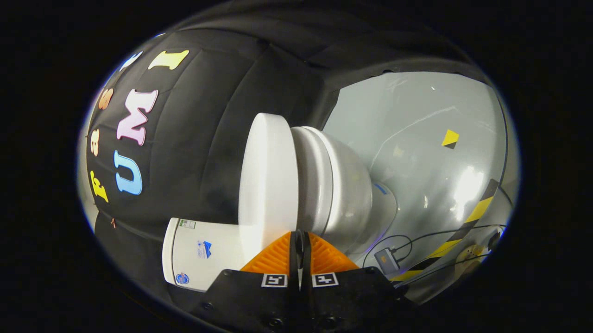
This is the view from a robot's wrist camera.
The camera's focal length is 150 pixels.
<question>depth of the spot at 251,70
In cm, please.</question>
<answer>58.1</answer>
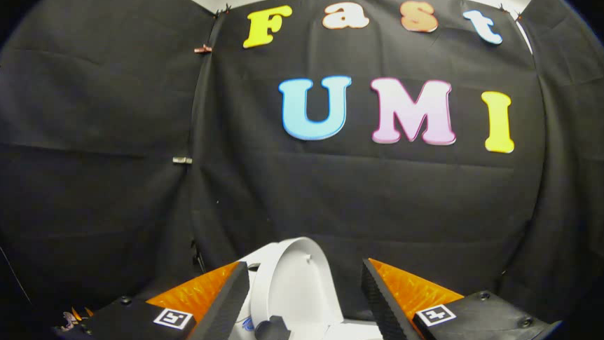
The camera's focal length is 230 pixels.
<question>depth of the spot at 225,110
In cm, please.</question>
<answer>107.5</answer>
